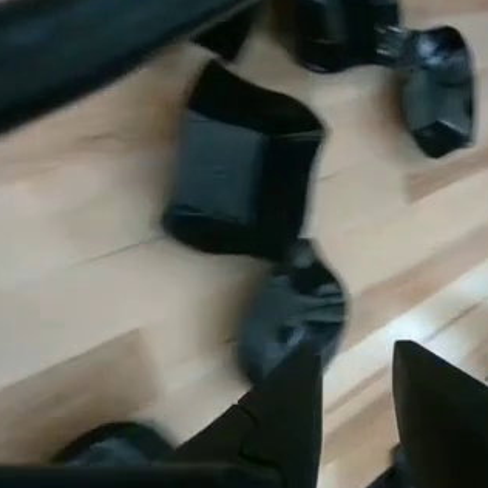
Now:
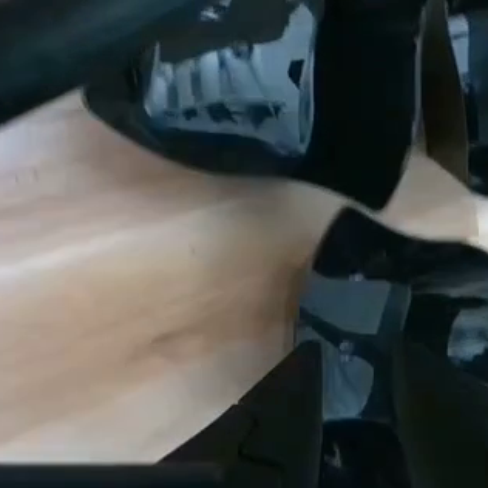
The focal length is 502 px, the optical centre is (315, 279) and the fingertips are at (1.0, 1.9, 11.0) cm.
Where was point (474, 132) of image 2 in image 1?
[311, 28]
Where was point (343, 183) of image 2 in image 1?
[208, 43]
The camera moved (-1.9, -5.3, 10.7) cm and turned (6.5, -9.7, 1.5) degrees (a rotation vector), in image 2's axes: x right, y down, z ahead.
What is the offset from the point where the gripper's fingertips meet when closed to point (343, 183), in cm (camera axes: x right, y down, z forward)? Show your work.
In image 1: (208, 43)
Lens distortion: small
Without the rotation = (208, 43) rotated by (-6.5, 9.7, -1.5) degrees = (292, 115)
Parallax in y = 115 − 183 = -68 px
Pixels from centre = 115 − 279 = -164 px
Depth = (focal length × move down − pixels from centre × move ahead) / parallax = (502 × (-5.3) − (-164) × 10.7) / (-68) = (-2660.6 − (-1754.8)) / (-68) = -905.8 / (-68) = 13.3 cm
Right of the camera = (x − centre x) × depth / focal length = (343 − 315) × 13.3 / 502 = 0.7 cm
Down from the camera = (y − centre y) × depth / focal length = (183 − 279) × 13.3 / 502 = -2.5 cm
From the fingertips = (right, down, depth) − fingertips = (0.7, -2.5, 13.3) − (1.0, 1.9, 11.0) = (-0.3, -4.4, 2.3) cm
Between the fingers? no
